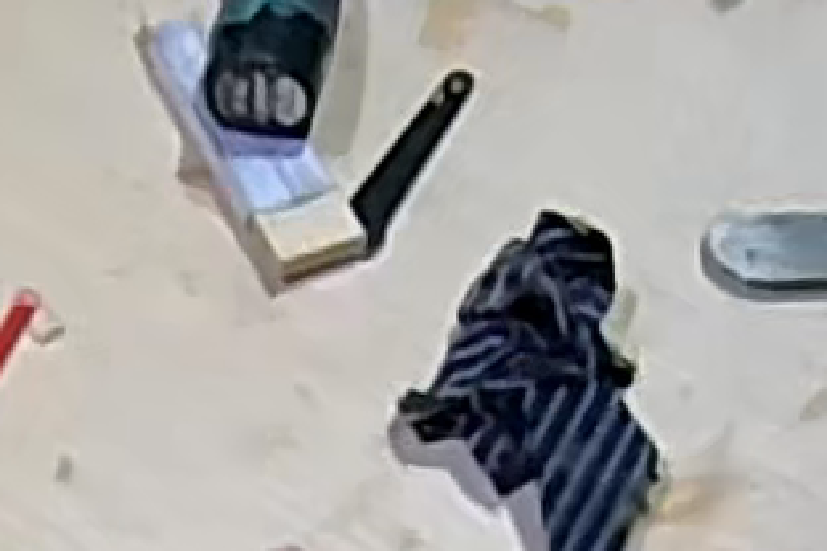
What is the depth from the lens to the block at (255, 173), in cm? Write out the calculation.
Edge pixels: (171, 19), (322, 274)
Physical size across the view ≈ 12.6 cm
Size in pixels = √((322 − 171)² + (274 − 19)²) = 296 px
Focal length ≈ 1870 px
Distance = focal length × physical size ÷ size in pixels = 1870 × 12.6 ÷ 296 = 79.6 cm
